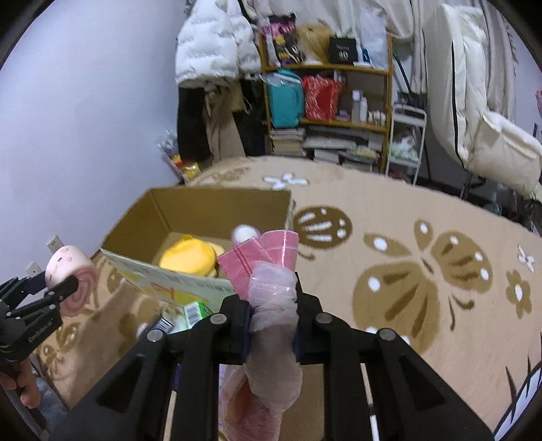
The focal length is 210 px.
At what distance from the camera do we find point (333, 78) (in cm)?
86.3

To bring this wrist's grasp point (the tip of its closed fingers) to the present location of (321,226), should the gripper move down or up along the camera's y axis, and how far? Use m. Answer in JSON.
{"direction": "up", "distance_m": 0.035}

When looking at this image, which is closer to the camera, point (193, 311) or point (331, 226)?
point (193, 311)

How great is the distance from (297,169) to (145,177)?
1019 mm

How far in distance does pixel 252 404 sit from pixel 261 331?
65mm

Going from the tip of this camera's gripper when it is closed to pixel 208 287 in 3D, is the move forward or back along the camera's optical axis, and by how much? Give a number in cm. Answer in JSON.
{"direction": "forward", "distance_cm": 6.1}

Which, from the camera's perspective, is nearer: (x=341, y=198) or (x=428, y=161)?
(x=341, y=198)

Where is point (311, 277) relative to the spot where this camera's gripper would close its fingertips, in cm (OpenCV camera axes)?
(6.0, 4.1, 16.7)

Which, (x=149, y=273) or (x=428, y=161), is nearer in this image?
(x=149, y=273)

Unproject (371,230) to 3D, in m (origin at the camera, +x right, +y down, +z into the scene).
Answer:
(0.185, 0.009, 0.353)

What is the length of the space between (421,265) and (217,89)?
117.6 cm

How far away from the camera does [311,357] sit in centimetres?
6.1

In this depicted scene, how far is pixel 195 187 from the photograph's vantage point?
296 millimetres

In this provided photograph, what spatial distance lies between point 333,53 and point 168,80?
99.8 centimetres

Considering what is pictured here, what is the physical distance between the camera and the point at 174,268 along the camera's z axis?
27.3 cm

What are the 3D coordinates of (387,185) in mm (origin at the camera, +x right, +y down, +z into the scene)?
(302, -102, 475)

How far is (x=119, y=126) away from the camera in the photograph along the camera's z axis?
83.9cm

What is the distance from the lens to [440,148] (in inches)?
37.32

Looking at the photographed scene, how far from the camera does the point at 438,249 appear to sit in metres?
0.294

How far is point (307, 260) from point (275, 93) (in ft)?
3.187

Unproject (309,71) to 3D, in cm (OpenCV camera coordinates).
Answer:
(21.2, -82.4, 89.0)

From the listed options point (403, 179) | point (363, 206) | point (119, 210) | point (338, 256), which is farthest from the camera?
point (403, 179)

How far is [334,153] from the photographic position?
1.126m

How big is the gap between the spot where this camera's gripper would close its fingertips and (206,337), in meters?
0.070

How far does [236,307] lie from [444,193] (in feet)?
5.297

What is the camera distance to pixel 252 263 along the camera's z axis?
10.6cm

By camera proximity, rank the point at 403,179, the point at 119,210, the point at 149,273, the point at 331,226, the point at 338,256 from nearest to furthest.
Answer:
1. the point at 149,273
2. the point at 338,256
3. the point at 331,226
4. the point at 119,210
5. the point at 403,179
